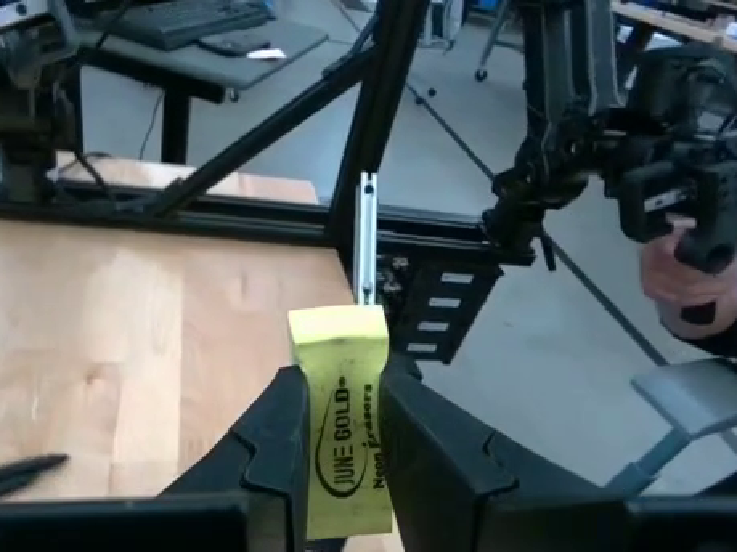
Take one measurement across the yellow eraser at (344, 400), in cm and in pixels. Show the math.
True span ≈ 4.7 cm
Edges: (336, 307), (357, 533)
Apparent span = √((357 − 336)² + (533 − 307)²) = 227 px
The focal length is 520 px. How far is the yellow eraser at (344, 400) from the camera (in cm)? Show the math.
Depth = focal length × true span ÷ apparent span = 520 × 4.7 ÷ 227 = 10.8 cm
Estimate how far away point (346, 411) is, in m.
0.104
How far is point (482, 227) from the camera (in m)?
0.721
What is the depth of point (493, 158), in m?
3.426
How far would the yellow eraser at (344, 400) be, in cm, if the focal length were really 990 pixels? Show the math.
Depth = focal length × true span ÷ apparent span = 990 × 4.7 ÷ 227 = 20.5 cm
